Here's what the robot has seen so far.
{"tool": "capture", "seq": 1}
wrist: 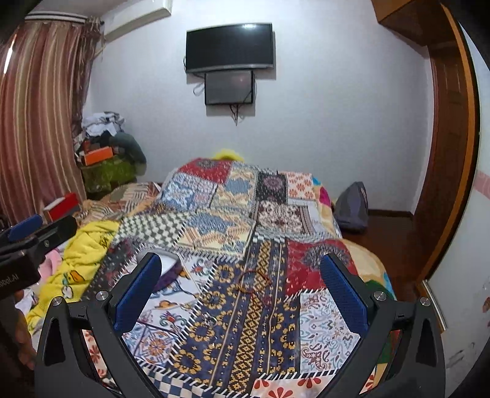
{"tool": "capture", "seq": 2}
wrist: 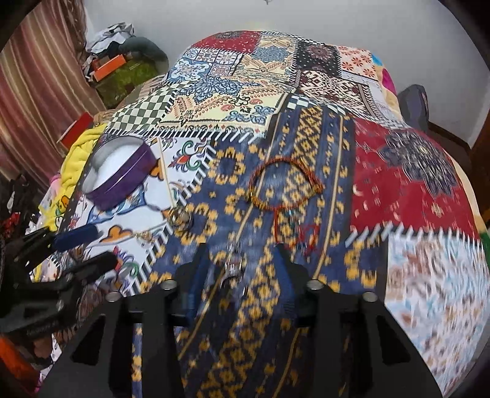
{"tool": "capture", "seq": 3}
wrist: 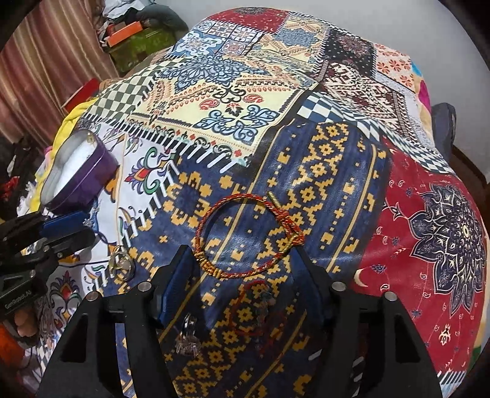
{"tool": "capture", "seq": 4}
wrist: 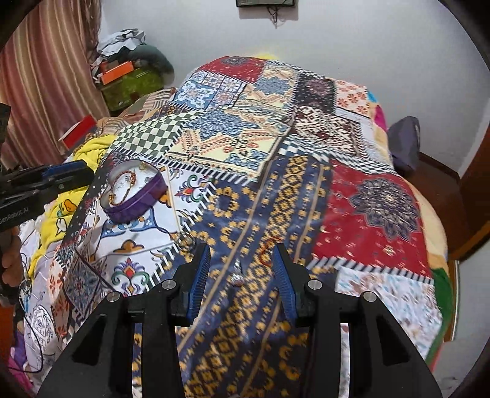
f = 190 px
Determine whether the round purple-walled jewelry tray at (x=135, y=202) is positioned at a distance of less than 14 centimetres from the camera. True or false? false
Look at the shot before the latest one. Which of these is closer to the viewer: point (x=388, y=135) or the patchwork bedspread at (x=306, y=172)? the patchwork bedspread at (x=306, y=172)
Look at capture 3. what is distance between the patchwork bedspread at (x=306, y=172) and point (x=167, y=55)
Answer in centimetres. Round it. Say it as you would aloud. fifty centimetres
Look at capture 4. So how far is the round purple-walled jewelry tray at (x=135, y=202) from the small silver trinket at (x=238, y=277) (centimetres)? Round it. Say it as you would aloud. sixteen centimetres
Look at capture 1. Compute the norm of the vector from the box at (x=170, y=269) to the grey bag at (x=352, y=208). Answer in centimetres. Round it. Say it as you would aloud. one hundred forty-nine centimetres
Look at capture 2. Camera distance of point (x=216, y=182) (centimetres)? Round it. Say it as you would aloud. nineteen centimetres
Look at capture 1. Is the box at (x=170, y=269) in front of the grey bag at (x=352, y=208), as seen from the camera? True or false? true
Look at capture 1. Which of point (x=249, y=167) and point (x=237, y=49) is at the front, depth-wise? point (x=249, y=167)
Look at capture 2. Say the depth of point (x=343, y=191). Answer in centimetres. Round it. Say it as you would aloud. sixteen centimetres
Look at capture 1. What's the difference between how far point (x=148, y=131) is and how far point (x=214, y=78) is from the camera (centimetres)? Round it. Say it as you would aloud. thirty-five centimetres
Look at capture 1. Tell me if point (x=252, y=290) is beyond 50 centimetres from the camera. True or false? false
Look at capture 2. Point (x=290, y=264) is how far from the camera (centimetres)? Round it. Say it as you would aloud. ten centimetres
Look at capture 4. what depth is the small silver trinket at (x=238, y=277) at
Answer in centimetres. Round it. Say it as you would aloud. nineteen centimetres
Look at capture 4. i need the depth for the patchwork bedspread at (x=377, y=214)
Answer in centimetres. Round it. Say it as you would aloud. eighteen centimetres
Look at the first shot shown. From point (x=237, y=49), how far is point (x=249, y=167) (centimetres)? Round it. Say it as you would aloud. one hundred six centimetres
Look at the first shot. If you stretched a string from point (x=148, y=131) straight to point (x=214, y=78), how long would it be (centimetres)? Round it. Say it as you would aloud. eighty-four centimetres
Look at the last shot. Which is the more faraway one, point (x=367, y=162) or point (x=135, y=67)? point (x=135, y=67)
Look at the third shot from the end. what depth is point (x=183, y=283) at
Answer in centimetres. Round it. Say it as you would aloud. eight centimetres
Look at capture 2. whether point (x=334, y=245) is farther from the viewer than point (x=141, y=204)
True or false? false
